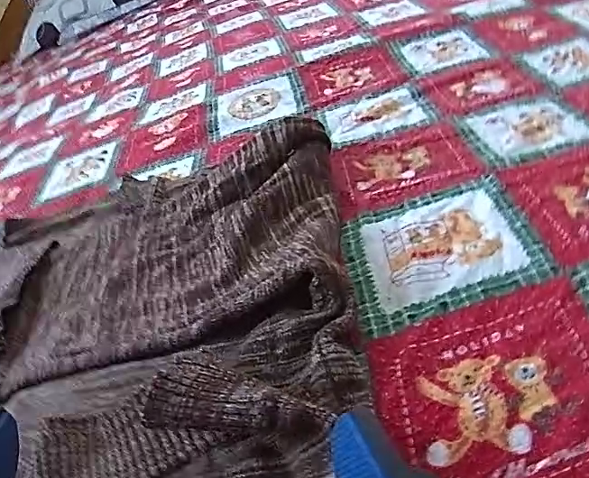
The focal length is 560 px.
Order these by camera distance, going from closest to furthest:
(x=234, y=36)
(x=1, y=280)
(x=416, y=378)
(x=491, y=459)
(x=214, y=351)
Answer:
(x=491, y=459) < (x=416, y=378) < (x=214, y=351) < (x=1, y=280) < (x=234, y=36)

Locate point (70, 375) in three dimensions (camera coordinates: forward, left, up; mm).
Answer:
(259, 112, -70)

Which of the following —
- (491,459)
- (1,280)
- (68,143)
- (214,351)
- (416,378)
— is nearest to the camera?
(491,459)

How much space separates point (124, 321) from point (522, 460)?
200 millimetres

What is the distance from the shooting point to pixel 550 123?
0.33 meters

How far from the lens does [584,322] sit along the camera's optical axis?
0.629 feet

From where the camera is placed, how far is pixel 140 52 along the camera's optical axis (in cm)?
88.7

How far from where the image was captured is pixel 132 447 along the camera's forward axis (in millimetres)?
195

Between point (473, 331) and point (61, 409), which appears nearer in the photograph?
point (473, 331)

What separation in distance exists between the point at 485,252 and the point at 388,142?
5.98 inches

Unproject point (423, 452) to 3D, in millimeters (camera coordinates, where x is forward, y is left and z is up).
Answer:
(173, -46, -69)

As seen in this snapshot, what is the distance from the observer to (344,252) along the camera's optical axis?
277 millimetres

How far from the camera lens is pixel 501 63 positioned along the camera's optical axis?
43.8cm

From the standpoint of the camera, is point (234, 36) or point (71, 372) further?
point (234, 36)

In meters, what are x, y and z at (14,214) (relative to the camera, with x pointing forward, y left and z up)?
(0.484, 0.265, 0.026)

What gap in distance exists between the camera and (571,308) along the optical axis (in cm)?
19.9

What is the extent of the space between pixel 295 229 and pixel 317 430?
0.14 meters

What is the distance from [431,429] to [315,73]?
40.3 cm

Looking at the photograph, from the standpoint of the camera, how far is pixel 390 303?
235mm

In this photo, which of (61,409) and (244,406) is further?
(61,409)

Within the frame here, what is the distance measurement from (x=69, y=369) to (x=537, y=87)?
0.37 meters

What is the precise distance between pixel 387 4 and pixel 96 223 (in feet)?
1.61

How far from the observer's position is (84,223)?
0.41 meters
